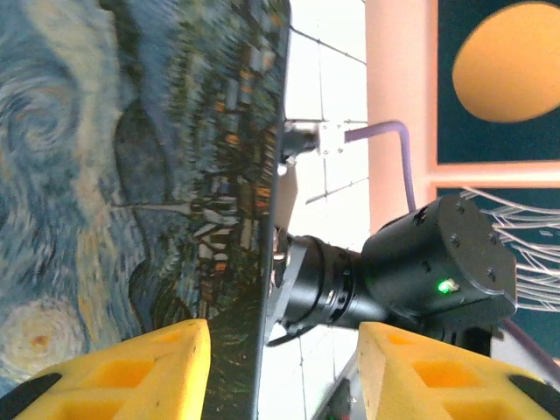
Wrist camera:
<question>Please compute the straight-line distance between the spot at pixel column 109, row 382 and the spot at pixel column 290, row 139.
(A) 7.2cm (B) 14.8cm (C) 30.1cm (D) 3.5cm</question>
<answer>B</answer>
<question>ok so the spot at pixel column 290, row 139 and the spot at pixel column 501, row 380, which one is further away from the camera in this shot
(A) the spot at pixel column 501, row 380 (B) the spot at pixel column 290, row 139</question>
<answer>B</answer>
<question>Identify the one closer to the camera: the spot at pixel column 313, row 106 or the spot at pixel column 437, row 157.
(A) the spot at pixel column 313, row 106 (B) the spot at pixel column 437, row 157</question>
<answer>A</answer>
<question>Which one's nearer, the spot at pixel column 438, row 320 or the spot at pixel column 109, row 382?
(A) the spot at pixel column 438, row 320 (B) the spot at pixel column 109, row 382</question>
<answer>B</answer>
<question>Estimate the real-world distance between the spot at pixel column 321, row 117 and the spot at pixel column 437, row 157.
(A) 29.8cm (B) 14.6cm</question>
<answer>A</answer>
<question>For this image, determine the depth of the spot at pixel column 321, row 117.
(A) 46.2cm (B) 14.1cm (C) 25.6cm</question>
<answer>A</answer>
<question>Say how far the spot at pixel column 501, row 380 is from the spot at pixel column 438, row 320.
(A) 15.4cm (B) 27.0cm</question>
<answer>A</answer>
